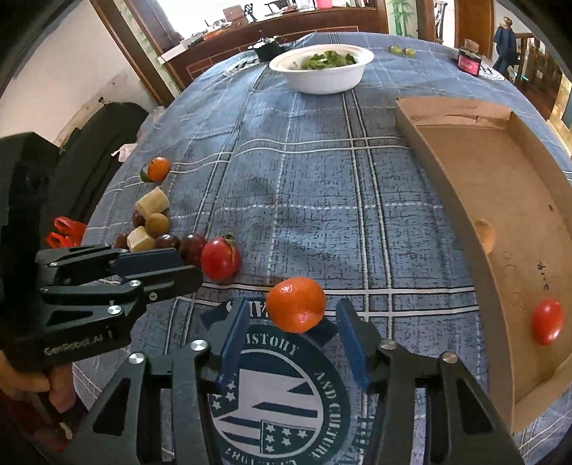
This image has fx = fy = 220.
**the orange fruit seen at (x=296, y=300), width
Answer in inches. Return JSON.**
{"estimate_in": 1.4}

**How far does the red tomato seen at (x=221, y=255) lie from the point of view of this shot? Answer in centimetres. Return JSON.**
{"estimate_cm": 15.0}

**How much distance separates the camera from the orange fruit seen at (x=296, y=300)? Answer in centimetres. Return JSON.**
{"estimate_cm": 12.0}

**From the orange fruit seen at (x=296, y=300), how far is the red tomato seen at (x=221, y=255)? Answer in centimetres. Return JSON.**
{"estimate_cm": 6.5}

